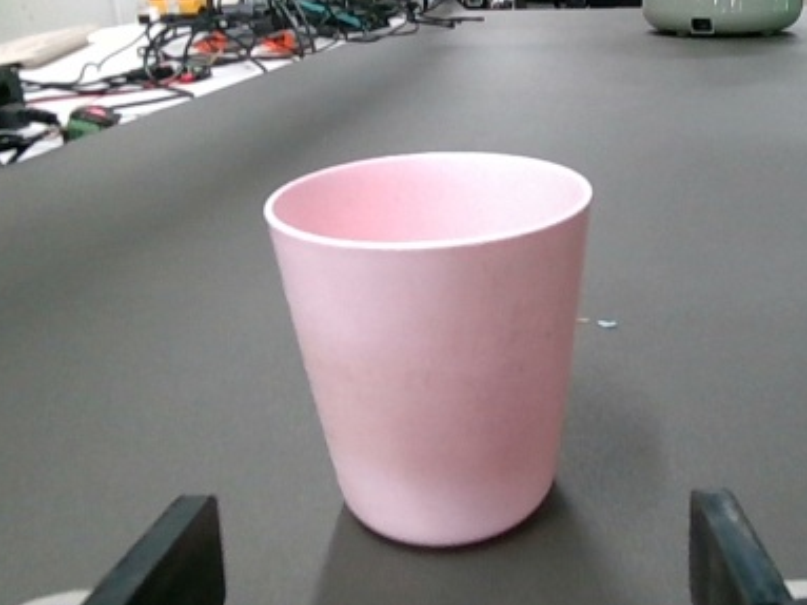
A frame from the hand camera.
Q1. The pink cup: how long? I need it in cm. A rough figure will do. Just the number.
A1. 10

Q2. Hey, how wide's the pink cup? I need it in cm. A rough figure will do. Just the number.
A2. 6

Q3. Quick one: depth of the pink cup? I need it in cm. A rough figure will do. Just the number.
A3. 16

